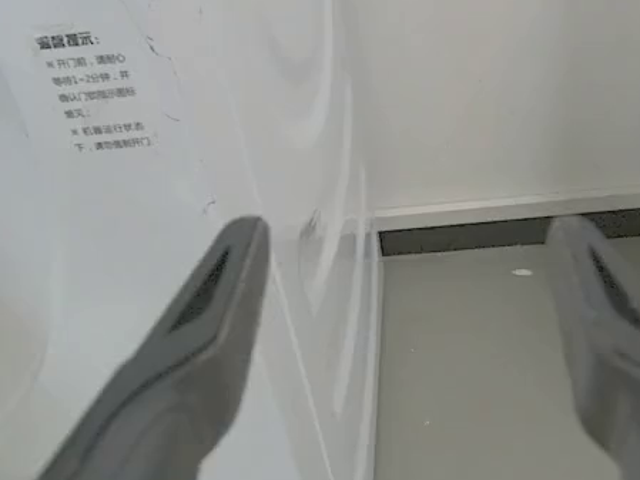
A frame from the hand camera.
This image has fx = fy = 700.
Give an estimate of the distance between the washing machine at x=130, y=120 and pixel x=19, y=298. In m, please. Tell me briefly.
Approximately 0.136 metres.
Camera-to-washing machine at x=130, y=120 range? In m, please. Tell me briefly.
About 0.269 metres.
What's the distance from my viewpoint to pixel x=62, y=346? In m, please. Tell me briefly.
The depth is 0.343 metres.
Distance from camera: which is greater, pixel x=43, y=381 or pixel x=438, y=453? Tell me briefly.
Pixel x=438, y=453 is further away.
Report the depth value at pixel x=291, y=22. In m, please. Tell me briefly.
Roughly 0.470 metres from the viewpoint.
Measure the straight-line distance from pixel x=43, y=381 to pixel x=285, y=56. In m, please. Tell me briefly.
Looks like 0.232 metres.
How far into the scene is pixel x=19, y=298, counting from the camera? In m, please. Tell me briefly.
Roughly 0.357 metres from the viewpoint.
